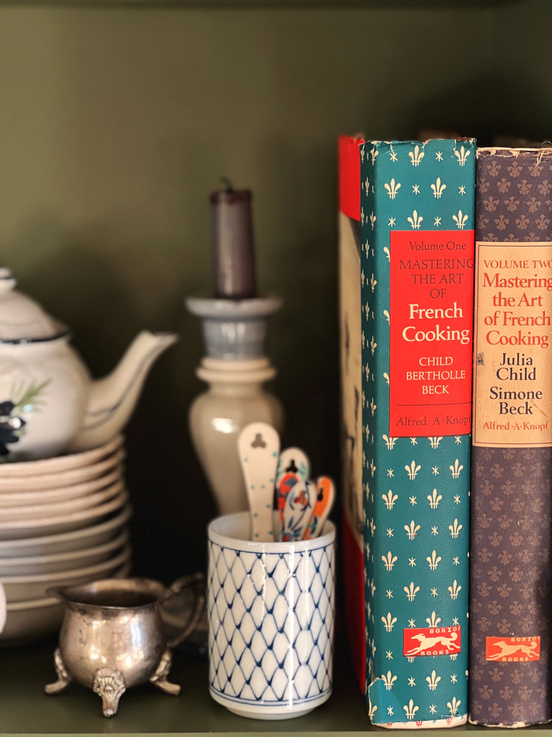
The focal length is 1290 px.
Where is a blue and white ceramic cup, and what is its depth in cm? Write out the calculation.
Location: (269, 620)
Edges: (275, 514), (275, 718)
Size in pixels = 718 - 514 = 204 px
Actual size: about 9.3 cm
Depth = focal length * actual size / size in pixels = 1290 * 9.3 / 204 = 58.8 cm
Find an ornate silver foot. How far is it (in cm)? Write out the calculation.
Location: (109, 688)
Edges: (107, 666), (112, 716)
Size in pixels = sqrt((112 - 107)^2 + (716 - 666)^2) = 50 px
Actual size: about 2.3 cm
Depth = focal length * actual size / size in pixels = 1290 * 2.3 / 50 = 59.3 cm
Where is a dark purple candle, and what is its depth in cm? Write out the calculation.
Location: (233, 244)
Edges: (230, 186), (236, 298)
Size in pixels = sqrt((236 - 230)^2 + (298 - 186)^2) = 112 px
Actual size: about 5.9 cm
Depth = focal length * actual size / size in pixels = 1290 * 5.9 / 112 = 68.0 cm
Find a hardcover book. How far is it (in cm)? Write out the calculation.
Location: (417, 427)
Edges: (413, 727), (417, 143)
Size in pixels = sqrt((417 - 413)^2 + (727 - 143)^2) = 584 px
Actual size: about 25.3 cm
Depth = focal length * actual size / size in pixels = 1290 * 25.3 / 584 = 55.9 cm
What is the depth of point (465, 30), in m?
0.735
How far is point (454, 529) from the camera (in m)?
0.567
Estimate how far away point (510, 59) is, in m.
0.704
